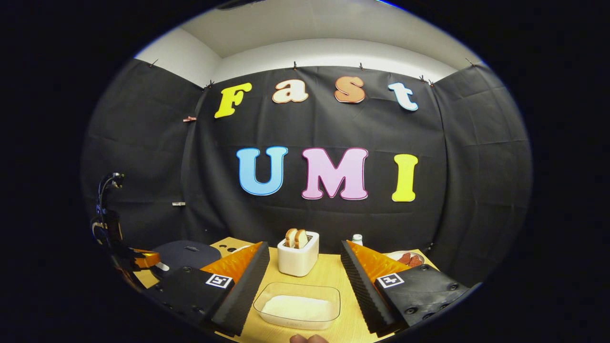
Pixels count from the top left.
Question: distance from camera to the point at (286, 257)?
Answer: I'd estimate 49.3 cm.

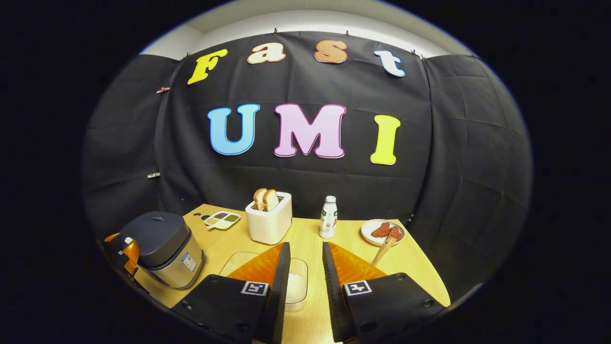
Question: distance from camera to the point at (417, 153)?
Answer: I'd estimate 74.2 cm.

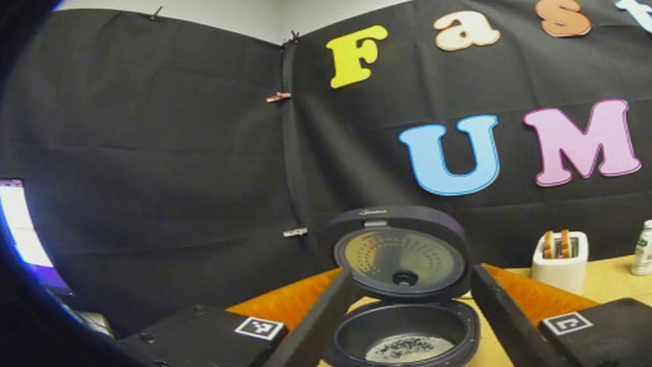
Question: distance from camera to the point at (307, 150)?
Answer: I'd estimate 123.8 cm.

